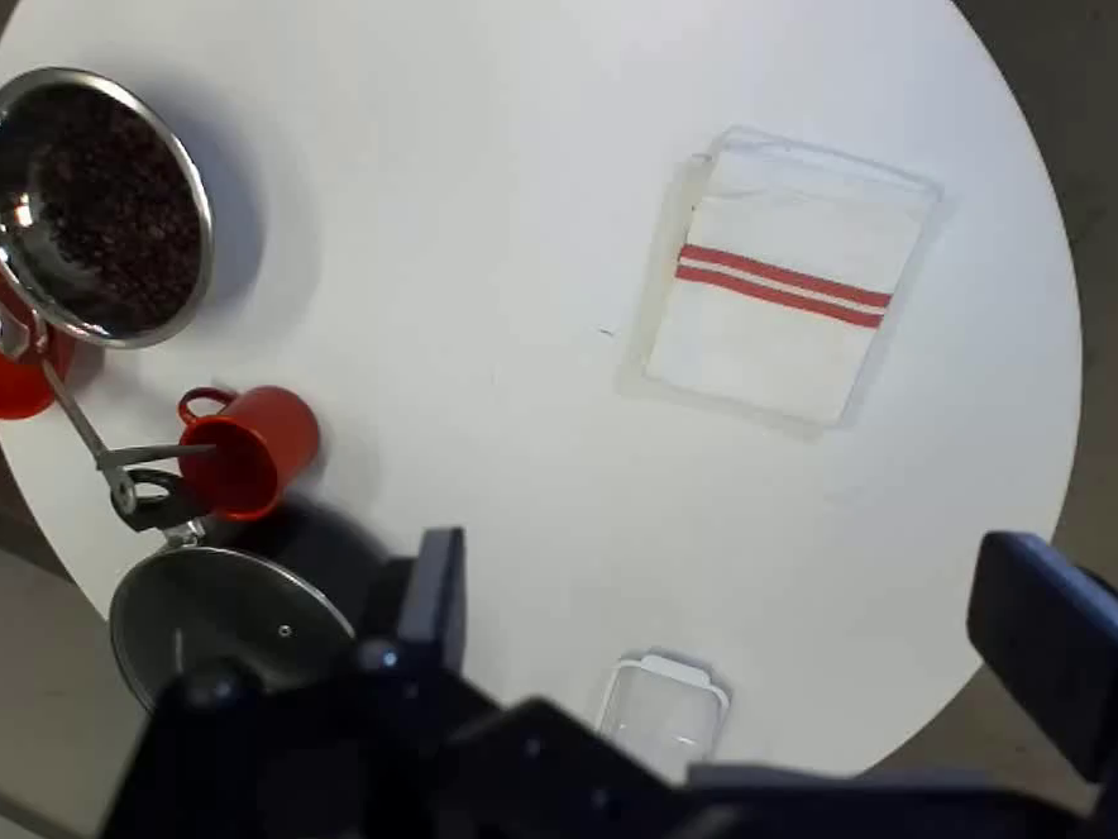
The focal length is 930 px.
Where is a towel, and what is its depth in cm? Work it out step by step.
Location: (807, 217)
Edges: (749, 406), (832, 152)
Apparent size = √((832 - 749)² + (406 - 152)²) = 267 px
Physical size ≈ 18.3 cm
Distance from the camera = focal length × physical size / apparent size = 930 × 18.3 / 267 = 63.7 cm
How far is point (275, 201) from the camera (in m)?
0.713
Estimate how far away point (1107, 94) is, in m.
1.236
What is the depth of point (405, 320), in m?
0.729
